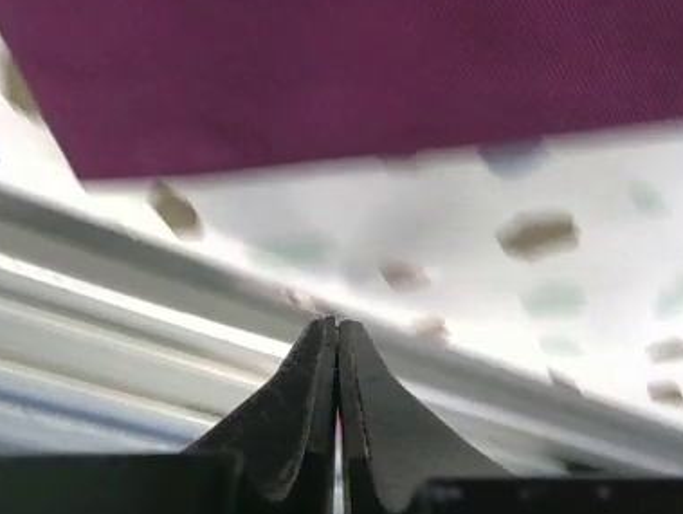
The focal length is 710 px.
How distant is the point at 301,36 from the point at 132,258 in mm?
73

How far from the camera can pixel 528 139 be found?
0.427 ft

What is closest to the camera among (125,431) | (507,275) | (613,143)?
(613,143)

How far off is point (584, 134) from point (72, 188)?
0.100 m

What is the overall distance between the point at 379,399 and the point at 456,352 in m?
0.098

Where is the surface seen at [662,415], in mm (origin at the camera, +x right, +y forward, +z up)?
(100, 221, -50)

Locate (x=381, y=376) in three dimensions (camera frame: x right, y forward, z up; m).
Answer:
(0.006, 0.108, -0.018)

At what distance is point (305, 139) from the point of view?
130 millimetres

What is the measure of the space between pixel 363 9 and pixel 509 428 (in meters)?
0.156

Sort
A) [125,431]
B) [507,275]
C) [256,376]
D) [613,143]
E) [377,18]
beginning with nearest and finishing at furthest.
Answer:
[377,18]
[613,143]
[507,275]
[256,376]
[125,431]

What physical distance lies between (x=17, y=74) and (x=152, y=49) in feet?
0.084

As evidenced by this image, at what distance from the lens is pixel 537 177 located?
13.9 centimetres

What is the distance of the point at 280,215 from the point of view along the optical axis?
0.149 metres

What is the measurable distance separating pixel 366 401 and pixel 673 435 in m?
0.175

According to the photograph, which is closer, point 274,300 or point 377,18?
point 377,18

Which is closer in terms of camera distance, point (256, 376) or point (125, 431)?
point (256, 376)

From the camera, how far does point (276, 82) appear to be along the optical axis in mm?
120

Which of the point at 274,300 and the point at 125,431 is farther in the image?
the point at 125,431

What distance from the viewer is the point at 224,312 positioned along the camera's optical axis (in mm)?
175

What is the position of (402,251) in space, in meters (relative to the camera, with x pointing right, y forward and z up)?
(0.014, 0.158, 0.001)

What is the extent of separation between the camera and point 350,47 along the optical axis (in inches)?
4.49

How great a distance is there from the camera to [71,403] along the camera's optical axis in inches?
8.18

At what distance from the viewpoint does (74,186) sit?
5.62 inches
